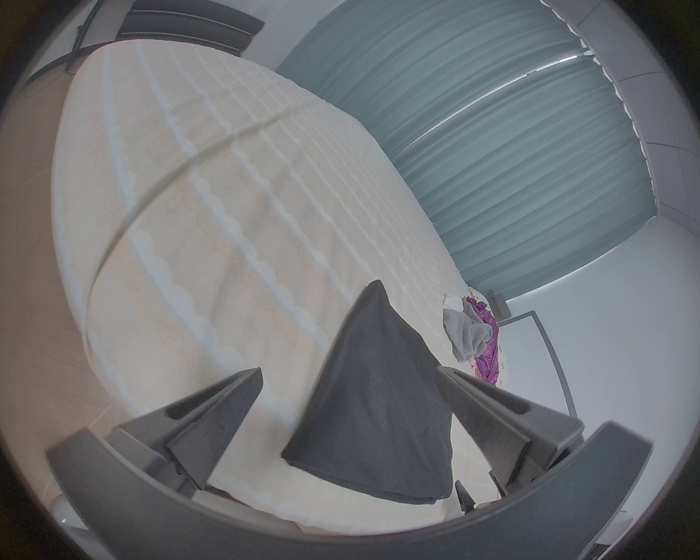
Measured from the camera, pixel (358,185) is 0.5 meters away.
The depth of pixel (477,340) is 0.5 meters.
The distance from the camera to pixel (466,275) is 1.6 meters.
